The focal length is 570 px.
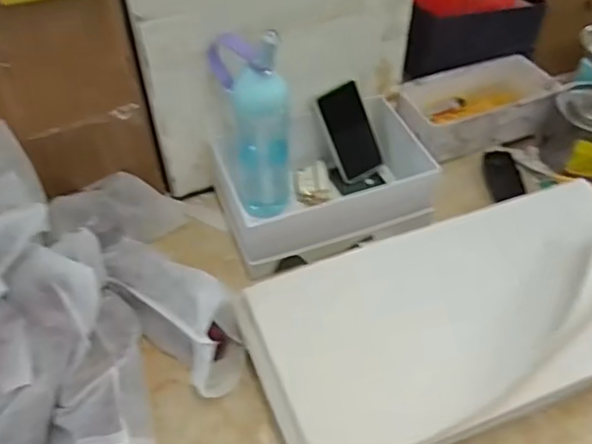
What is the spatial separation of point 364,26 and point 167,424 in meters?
0.605

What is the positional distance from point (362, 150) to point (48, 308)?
21.12 inches

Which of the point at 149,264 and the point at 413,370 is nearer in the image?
the point at 413,370

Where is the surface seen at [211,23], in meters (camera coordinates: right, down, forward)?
(-0.110, -0.255, 0.733)

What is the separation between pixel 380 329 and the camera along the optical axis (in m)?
0.708

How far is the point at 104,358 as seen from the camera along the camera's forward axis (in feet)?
2.362

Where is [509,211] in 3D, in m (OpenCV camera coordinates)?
(0.331, -0.017, 0.900)

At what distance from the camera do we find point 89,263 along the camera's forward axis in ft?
2.450

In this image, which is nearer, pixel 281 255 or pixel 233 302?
pixel 233 302

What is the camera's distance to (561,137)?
1.001 m

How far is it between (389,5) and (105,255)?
53.9 cm

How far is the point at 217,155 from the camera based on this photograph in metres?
0.879

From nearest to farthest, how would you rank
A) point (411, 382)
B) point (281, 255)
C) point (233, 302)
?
point (411, 382)
point (233, 302)
point (281, 255)

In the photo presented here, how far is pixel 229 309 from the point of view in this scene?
0.747m

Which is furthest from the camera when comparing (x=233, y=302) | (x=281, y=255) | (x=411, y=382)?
(x=281, y=255)

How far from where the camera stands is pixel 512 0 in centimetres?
99.9

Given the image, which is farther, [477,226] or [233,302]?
[477,226]

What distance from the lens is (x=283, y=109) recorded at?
2.611ft

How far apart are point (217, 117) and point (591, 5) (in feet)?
2.722

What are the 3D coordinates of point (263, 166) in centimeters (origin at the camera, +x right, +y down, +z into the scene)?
(-5.3, -8.6, 89.2)

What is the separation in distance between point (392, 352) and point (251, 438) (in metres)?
0.203

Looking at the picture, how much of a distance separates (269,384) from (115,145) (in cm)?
42.6

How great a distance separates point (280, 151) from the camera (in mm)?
865
